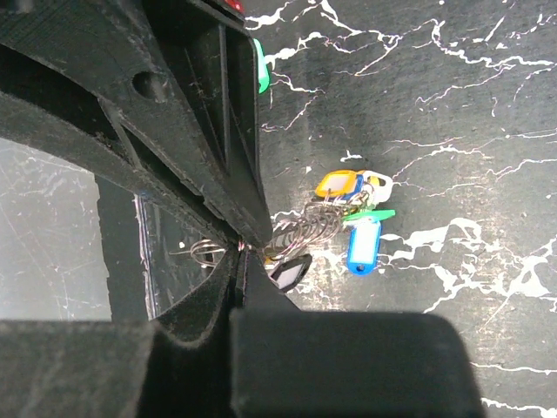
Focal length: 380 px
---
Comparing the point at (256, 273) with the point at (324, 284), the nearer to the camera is the point at (256, 273).
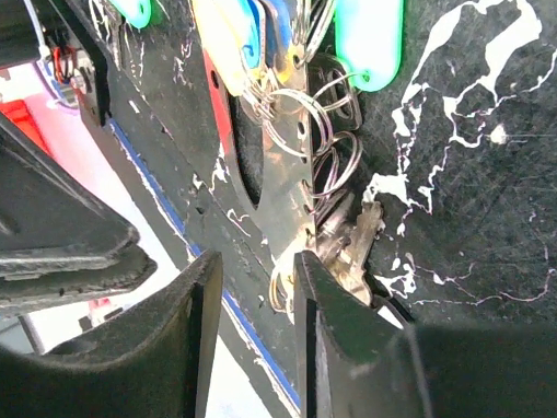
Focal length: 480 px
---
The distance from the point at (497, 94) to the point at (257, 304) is 193 mm.
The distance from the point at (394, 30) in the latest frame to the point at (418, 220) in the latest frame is 54 mm.
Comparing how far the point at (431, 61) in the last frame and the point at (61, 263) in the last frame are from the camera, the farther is the point at (61, 263) in the last frame.
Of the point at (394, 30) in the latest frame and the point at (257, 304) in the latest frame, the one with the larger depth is the point at (257, 304) in the latest frame.
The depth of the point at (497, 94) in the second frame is 103 mm.
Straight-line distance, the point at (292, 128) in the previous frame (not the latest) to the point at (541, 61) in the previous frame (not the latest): 174 mm.
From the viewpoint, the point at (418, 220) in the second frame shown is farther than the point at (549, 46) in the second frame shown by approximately 48 mm.
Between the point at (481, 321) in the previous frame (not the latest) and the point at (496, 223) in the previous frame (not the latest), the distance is 71 mm.
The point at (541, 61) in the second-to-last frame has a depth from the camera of 256 mm.
